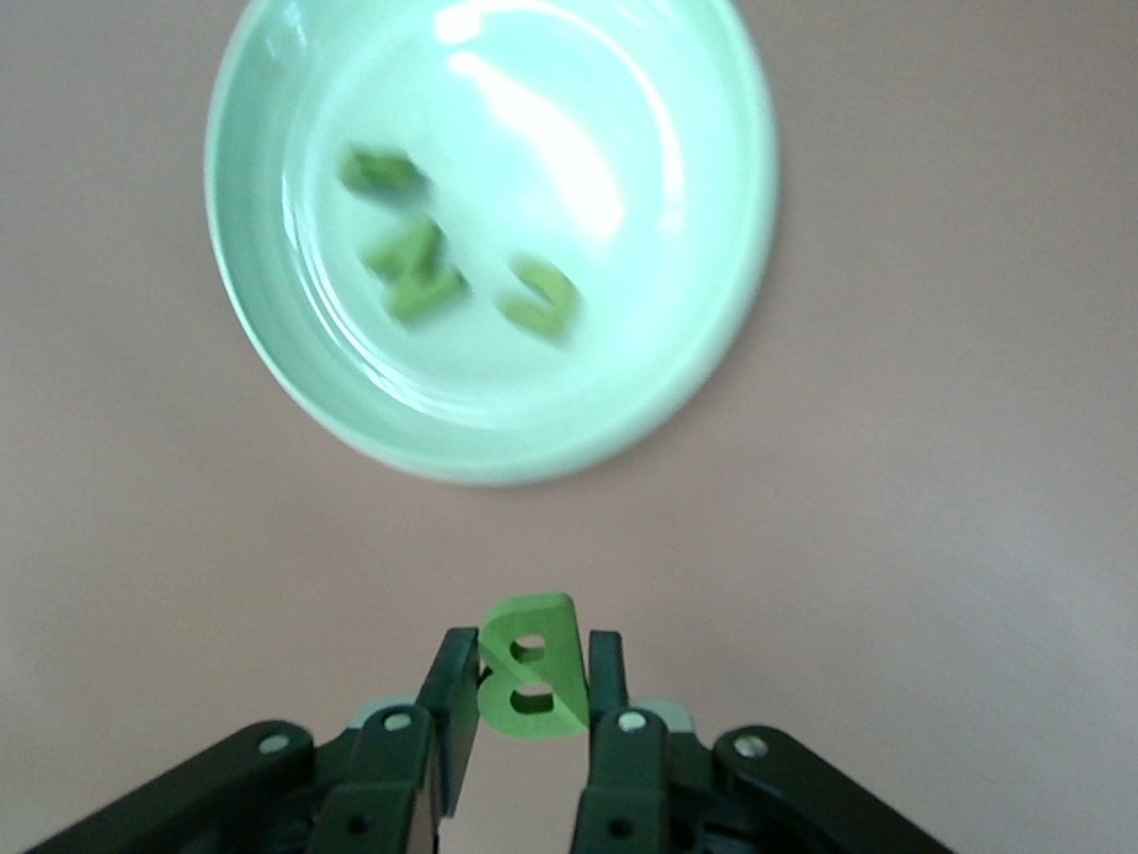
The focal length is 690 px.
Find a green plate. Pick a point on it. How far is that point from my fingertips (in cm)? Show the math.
Where the fingertips would meet: pixel (531, 695), depth ≈ 16.4 cm
Green plate: pixel (591, 137), depth ≈ 24.1 cm
Forward = object depth - fingertip depth = 24.1 - 16.4 = 7.7 cm
Right of the fingertips ≈ 1.6 cm
Down from the fingertips ≈ -16.6 cm
Distance = √(forward² + right² + down²) = √(7.7² + 1.6² + (-16.6)²) = 18.4 cm
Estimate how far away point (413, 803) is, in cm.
9.0
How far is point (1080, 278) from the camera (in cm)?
22.5
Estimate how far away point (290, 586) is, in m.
0.30
